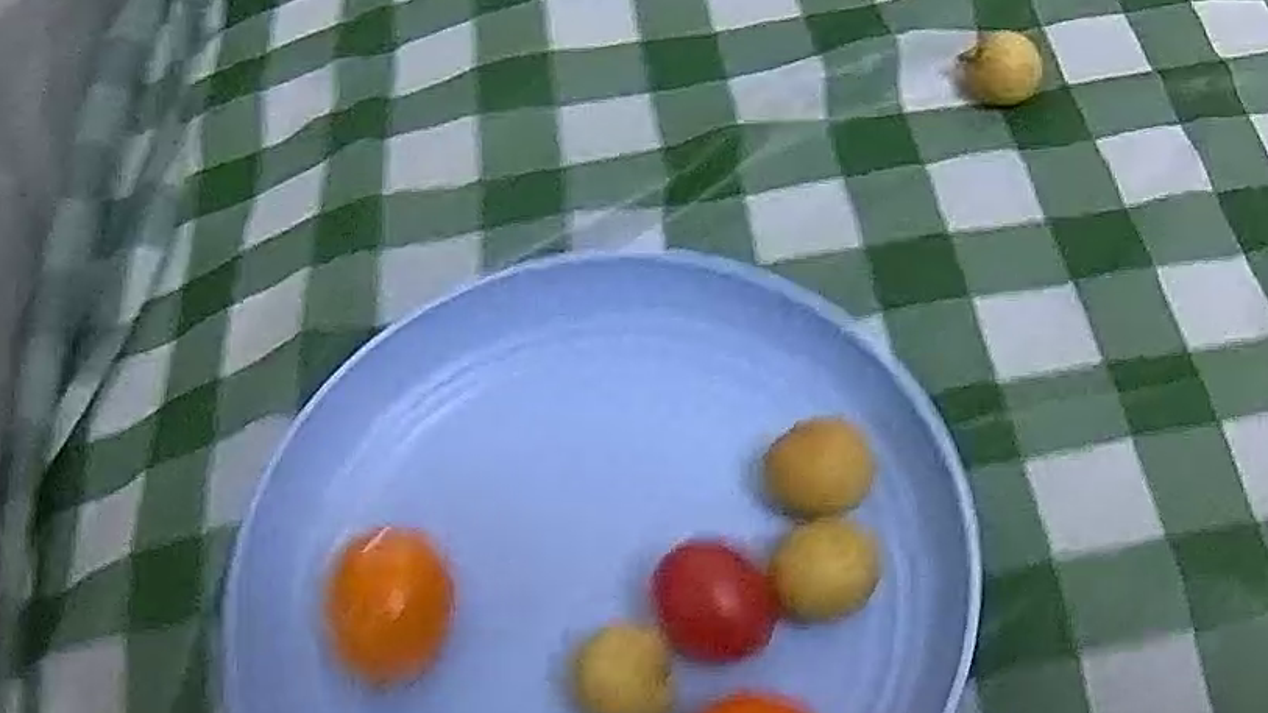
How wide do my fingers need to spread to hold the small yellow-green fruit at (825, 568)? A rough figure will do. ~3 cm
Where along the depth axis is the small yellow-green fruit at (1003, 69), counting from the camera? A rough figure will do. ~36 cm
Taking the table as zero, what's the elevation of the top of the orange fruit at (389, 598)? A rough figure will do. ~3 cm
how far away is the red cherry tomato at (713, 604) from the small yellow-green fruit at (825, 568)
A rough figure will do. ~3 cm
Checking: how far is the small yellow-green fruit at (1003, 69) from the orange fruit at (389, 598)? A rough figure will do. ~26 cm
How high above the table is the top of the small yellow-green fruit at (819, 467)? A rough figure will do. ~2 cm
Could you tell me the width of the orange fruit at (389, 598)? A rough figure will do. ~3 cm
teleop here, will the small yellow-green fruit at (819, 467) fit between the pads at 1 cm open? no
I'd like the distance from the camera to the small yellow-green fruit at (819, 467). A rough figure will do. ~29 cm
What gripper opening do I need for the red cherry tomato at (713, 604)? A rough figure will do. ~3 cm
